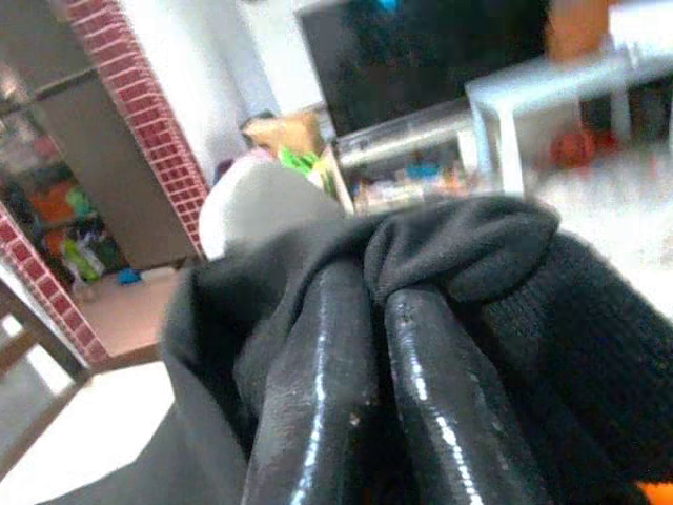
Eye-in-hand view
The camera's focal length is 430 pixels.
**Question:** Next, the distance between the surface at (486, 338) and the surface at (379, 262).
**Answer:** Approximately 2.5 centimeters

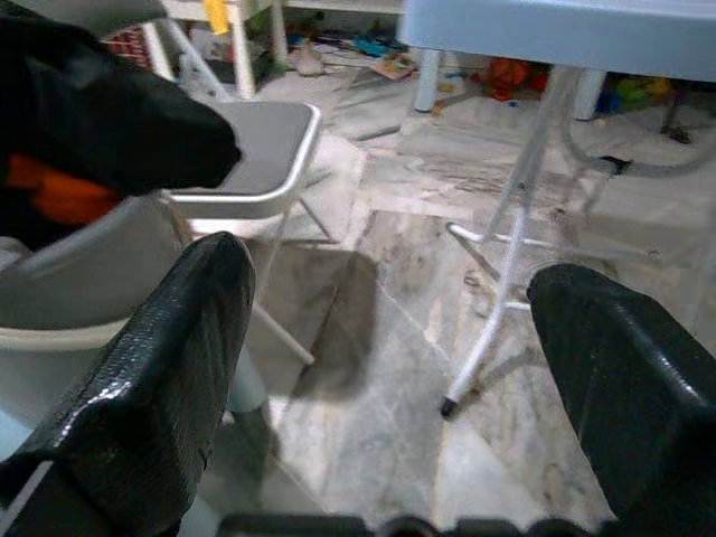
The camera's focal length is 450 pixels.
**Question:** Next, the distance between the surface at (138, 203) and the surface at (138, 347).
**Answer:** Approximately 38.2 centimeters

